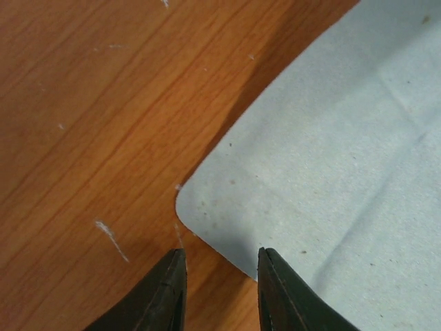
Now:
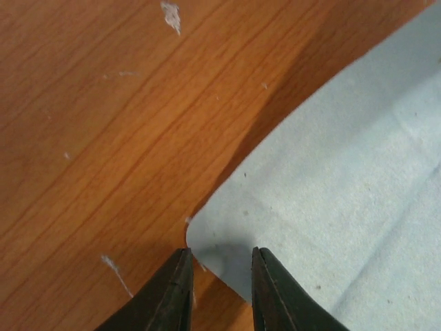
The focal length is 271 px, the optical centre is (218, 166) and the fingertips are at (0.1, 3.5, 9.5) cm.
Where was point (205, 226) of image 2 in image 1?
[194, 195]
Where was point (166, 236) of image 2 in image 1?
[157, 203]
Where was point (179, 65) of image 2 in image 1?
[167, 38]
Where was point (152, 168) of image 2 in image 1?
[143, 138]
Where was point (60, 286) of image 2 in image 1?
[58, 249]
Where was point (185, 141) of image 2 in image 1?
[174, 112]
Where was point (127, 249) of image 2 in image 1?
[121, 215]
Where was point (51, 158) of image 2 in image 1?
[46, 129]
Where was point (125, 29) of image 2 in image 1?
[114, 3]
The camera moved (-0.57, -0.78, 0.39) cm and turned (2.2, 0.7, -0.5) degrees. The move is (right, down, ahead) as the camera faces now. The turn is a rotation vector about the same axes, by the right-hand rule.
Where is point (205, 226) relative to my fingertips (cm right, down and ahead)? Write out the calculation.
Same point in image 1: (194, 195)
Lens distortion: small
Corrected for the turn = (194, 195) rotated by (-2.2, -0.7, 0.5) degrees = (190, 205)
Shift in y = 205 - 226 = -21 px
Pixels from centre = 205 - 166 = 39 px
Depth = (focal length * move down - pixels from centre * move ahead) / shift = (271 * (-0.78) - 39 * 0.39) / (-21) = (-211.38 - 15.21) / (-21) = -226.59 / (-21) = 10.8 cm
Right of the camera = (x - centre x) * depth / focal length = (205 - 218) * 10.8 / 271 = -0.5 cm
Down from the camera = (y - centre y) * depth / focal length = (226 - 166) * 10.8 / 271 = 2.4 cm
From the fingertips = (right, down, depth) - fingertips = (-0.5, 2.4, 10.8) - (0.1, 3.5, 9.5) = (-0.6, -1.1, 1.3) cm
Is that point where the fingertips would close? no
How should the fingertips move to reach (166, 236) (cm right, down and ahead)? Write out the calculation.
Same point in image 1: (157, 203)
Lens distortion: small
Corrected for the turn = (157, 203) rotated by (-2.2, -0.7, 0.5) degrees = (153, 213)
Shift in y = 213 - 236 = -23 px
Pixels from centre = 213 - 166 = 47 px
Depth = (focal length * move down - pixels from centre * move ahead) / shift = (271 * (-0.78) - 47 * 0.39) / (-23) = (-211.38 - 18.33) / (-23) = -229.71 / (-23) = 10.0 cm
Right of the camera = (x - centre x) * depth / focal length = (166 - 218) * 10.0 / 271 = -1.9 cm
Down from the camera = (y - centre y) * depth / focal length = (236 - 166) * 10.0 / 271 = 2.6 cm
From the fingertips = (right, down, depth) - fingertips = (-1.9, 2.6, 10.0) - (0.1, 3.5, 9.5) = (-2.0, -0.9, 0.5) cm
Is that point where the fingertips would close? maybe
